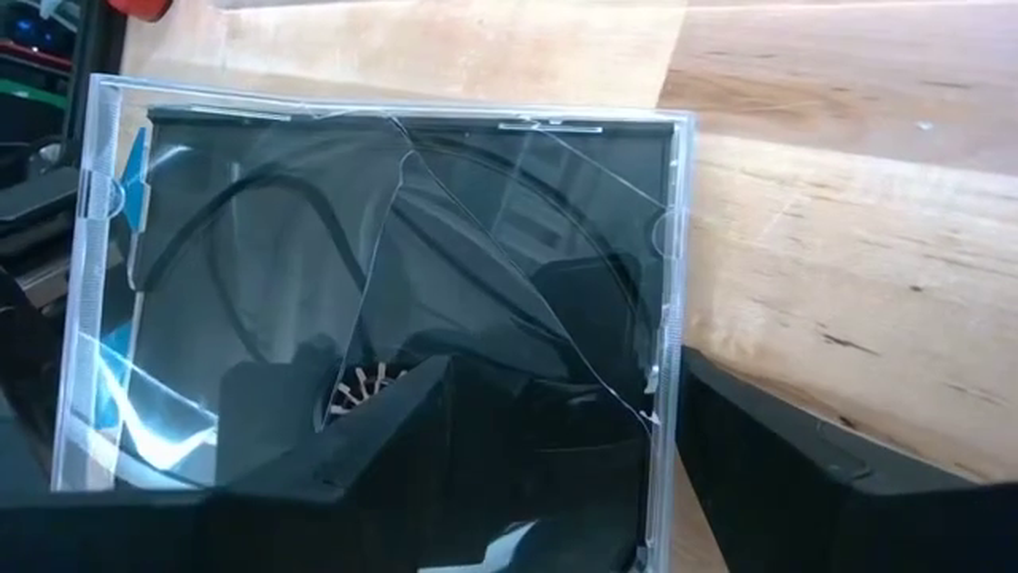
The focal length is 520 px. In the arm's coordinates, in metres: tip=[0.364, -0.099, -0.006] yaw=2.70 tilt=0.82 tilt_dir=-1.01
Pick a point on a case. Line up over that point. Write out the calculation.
Case: at (326, 241)
Spot straight below the gripper: (566, 376)
Error right in the picture ≈ -0.049 m
Error up in the picture ≈ 0.030 m
Picture right, in the arm's axes = (cos(yaw), sin(yaw)) = (cos(2.70), sin(2.70)) = (-0.904, 0.427)
Picture up, in the arm's axes = (-sin(yaw), cos(yaw)) = (-0.427, -0.904)
Move = error right × picture right + error up × picture up = -0.049 × (-0.904, 0.427) + 0.030 × (-0.427, -0.904) = (0.031, -0.048) m
Goal = tip + move = (0.364, -0.099) + (0.031, -0.048) = (0.395, -0.147) m
Distance to move = √(0.031² + (-0.048)²) = 0.057 m
Lined up before the move (within 0.02 m)? 0.057 ≥ 0.02, so no
